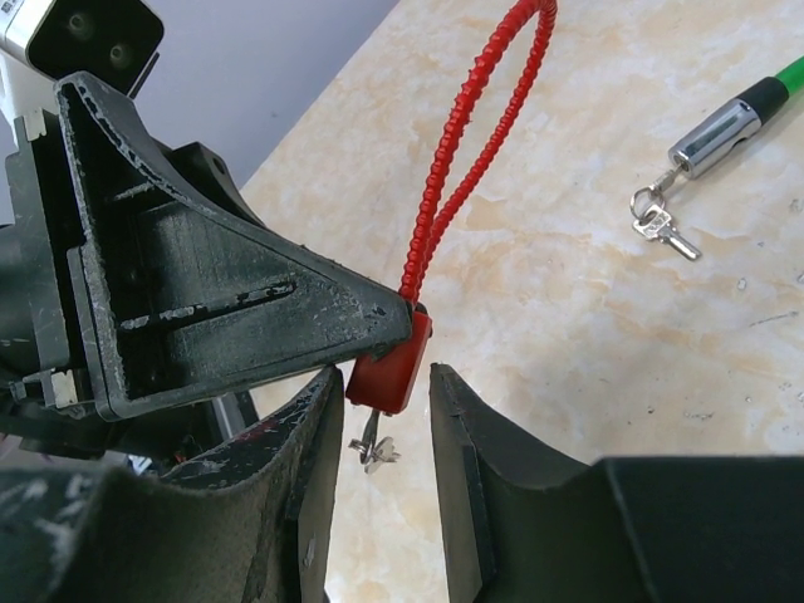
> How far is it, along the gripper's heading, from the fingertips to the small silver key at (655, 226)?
That'd be 129 millimeters.
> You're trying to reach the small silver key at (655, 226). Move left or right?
Hmm, right.
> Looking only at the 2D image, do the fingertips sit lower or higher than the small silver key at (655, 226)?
The fingertips are lower in the 2D image.
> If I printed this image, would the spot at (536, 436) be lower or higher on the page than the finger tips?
In the image, the spot at (536, 436) appears lower than the finger tips.
